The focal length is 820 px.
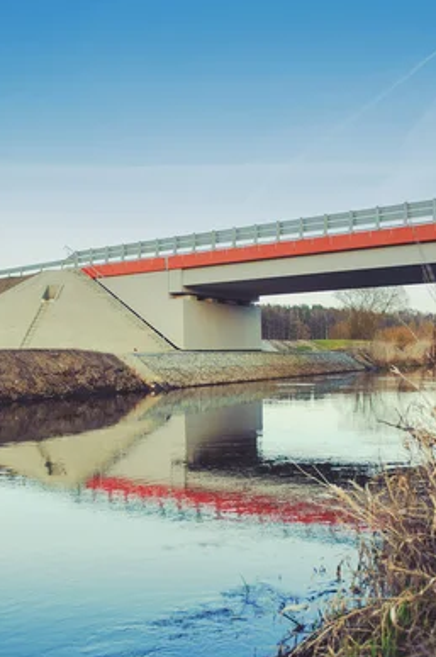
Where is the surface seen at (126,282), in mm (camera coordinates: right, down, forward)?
(-6032, -3011, 54242)

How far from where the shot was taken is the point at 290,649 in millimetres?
5990

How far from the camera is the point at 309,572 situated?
8062 millimetres

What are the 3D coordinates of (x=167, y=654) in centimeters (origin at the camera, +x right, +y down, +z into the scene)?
(-38, 243, 612)

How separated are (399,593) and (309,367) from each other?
5651 centimetres

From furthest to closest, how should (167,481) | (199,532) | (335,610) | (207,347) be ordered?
1. (207,347)
2. (167,481)
3. (199,532)
4. (335,610)

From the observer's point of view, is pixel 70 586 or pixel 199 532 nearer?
pixel 70 586

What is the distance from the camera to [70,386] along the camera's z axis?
36679 mm

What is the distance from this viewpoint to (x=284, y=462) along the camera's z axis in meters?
15.9

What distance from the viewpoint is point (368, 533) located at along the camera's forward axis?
378 inches

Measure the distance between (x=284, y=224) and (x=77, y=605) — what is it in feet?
127

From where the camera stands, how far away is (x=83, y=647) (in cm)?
626

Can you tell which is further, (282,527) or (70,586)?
(282,527)

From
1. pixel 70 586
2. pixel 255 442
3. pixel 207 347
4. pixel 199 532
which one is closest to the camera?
pixel 70 586

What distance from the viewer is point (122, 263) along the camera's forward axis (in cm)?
5475

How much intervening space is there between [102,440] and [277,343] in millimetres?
54785

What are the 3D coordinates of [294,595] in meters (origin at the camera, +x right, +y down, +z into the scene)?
(0.69, 2.40, 7.40)

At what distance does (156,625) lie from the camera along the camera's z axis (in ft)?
22.0

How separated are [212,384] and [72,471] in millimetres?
32739

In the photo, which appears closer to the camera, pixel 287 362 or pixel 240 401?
pixel 240 401

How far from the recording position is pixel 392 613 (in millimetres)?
4668

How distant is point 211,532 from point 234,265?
124 feet

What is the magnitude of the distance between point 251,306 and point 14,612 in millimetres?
50241
